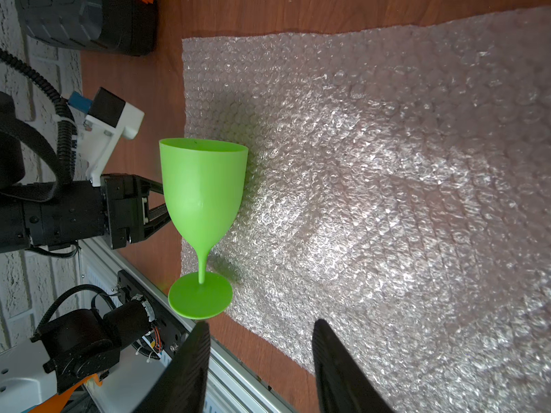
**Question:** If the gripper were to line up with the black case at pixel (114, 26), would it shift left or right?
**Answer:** Left.

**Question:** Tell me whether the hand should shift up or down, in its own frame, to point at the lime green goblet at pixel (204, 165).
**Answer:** Up.

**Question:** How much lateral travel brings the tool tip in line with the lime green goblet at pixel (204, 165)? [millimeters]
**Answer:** Left: 55 mm.

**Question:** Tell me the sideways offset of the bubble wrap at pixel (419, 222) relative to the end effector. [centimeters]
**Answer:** Right: 11.0 cm.

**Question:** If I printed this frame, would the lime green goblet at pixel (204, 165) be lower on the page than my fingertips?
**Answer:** No.

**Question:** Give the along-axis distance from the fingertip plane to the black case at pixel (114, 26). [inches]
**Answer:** Roughly 10.1 in.

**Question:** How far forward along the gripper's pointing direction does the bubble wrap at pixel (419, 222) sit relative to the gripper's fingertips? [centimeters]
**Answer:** Roughly 8.7 cm.

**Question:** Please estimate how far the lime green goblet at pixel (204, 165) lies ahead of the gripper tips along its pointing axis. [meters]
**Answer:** Roughly 0.118 m.

